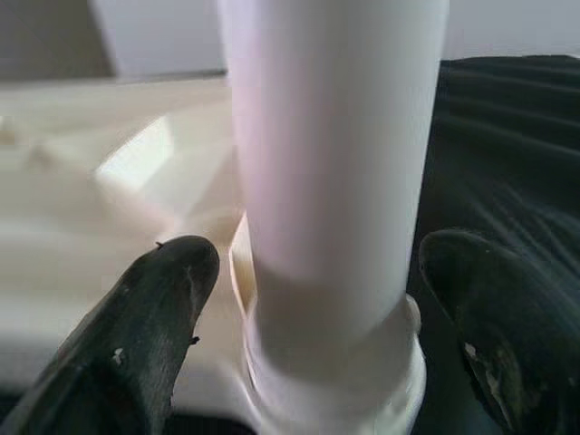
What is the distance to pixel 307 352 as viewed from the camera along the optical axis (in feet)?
0.27

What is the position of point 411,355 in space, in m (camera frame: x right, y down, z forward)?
(0.029, 0.034, 0.088)

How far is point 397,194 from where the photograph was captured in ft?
0.21

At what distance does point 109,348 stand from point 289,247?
0.115 feet

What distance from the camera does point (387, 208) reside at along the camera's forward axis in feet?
0.21

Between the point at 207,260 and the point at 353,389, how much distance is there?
4.5 centimetres

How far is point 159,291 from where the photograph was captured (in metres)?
0.07

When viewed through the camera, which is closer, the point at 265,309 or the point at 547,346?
the point at 547,346

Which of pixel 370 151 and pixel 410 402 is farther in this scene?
pixel 410 402

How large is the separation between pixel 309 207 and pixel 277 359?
42 mm

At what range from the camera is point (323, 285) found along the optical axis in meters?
0.07

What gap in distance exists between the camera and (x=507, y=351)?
65mm

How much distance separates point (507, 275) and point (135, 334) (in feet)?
0.23

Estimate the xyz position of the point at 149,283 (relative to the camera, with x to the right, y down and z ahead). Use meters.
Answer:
(-0.027, 0.014, 0.071)

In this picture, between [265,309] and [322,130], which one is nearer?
[322,130]

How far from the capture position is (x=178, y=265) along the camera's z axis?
0.08 metres

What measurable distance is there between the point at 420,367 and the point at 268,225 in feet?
0.21

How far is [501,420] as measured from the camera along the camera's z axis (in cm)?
6.7

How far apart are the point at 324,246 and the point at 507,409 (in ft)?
0.14

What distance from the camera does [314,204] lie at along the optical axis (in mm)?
64

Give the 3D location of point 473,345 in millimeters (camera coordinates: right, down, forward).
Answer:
(36, 26, 72)
